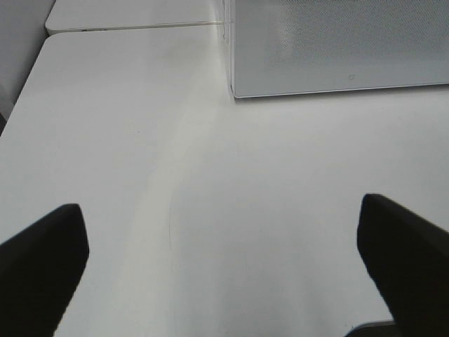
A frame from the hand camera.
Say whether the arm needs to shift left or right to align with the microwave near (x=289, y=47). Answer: right
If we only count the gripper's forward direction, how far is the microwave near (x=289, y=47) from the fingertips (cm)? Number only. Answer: 38.0
